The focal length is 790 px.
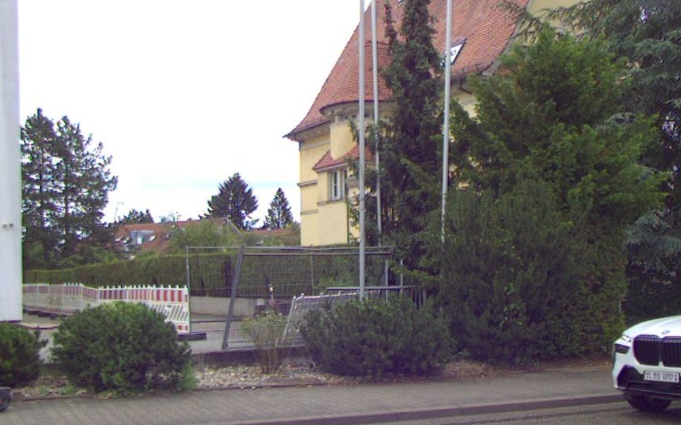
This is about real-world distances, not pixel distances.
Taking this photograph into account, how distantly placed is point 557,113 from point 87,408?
9719 millimetres

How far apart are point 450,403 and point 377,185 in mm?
7258

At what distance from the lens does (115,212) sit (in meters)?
65.1

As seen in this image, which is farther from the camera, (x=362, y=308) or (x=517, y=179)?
(x=517, y=179)

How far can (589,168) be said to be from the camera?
14036 millimetres

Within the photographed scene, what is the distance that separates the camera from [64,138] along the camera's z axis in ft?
207

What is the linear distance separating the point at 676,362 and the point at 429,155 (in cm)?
794

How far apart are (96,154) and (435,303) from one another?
178 ft

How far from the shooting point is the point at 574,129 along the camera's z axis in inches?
579

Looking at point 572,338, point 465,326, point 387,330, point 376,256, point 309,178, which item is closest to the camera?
point 387,330

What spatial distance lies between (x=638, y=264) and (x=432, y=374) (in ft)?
37.5

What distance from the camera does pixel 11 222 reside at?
2102cm

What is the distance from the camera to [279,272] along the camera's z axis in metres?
23.7

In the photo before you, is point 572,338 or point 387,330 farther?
point 572,338

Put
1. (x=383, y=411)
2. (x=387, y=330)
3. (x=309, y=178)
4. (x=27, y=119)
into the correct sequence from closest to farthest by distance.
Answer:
1. (x=383, y=411)
2. (x=387, y=330)
3. (x=309, y=178)
4. (x=27, y=119)

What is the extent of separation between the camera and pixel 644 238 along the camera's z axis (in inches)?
805

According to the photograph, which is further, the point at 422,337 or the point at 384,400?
the point at 422,337

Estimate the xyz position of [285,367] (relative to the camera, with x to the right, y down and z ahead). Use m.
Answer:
(-0.88, 2.39, 12.42)

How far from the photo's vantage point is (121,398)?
31.2ft

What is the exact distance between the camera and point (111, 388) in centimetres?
993

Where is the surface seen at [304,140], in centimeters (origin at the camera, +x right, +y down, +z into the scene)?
(-187, -354, 4102)

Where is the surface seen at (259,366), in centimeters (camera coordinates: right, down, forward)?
(-124, 229, 1194)

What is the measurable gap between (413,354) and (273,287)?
12.5 meters
